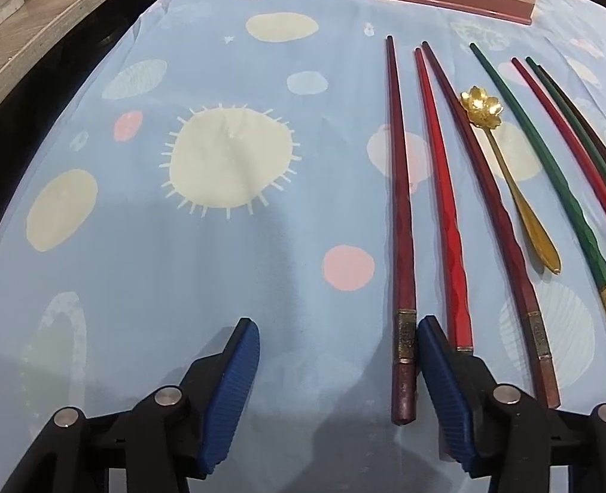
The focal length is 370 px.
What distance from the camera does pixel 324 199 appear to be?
154 mm

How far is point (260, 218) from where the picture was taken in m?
0.149

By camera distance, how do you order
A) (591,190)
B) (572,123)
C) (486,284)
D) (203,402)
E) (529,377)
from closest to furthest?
(203,402) < (529,377) < (486,284) < (591,190) < (572,123)

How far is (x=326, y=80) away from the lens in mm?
198

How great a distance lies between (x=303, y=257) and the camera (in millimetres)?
140

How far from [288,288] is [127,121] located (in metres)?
0.137

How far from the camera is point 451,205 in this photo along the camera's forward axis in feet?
0.492

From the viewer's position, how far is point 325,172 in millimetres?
161

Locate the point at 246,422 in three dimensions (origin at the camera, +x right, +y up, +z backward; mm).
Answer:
(-19, -57, -110)

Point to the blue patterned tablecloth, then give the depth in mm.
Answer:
[227, 258], 140 mm

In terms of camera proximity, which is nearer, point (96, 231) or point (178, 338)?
point (178, 338)

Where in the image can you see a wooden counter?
[34, 37]

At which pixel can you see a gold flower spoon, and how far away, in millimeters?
(482, 109), 176 millimeters

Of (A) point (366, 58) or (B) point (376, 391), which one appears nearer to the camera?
(B) point (376, 391)

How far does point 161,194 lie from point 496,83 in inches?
8.38

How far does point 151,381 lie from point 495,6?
389mm

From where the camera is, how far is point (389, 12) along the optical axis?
0.250m

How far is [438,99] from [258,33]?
0.135m

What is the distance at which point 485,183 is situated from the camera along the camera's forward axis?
156mm

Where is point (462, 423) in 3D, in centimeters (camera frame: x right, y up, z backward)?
(3.5, -4.1, -7.1)
